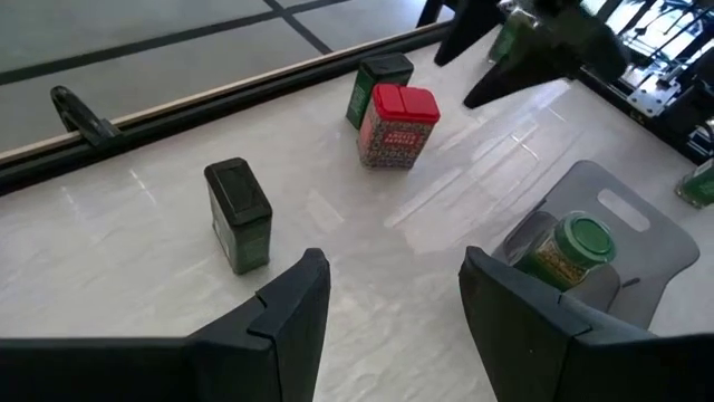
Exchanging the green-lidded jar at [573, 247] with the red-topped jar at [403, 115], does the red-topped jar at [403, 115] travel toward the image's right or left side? right
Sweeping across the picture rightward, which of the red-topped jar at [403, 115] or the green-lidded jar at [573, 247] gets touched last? the green-lidded jar
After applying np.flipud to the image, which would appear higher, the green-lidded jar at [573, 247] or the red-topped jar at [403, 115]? the green-lidded jar
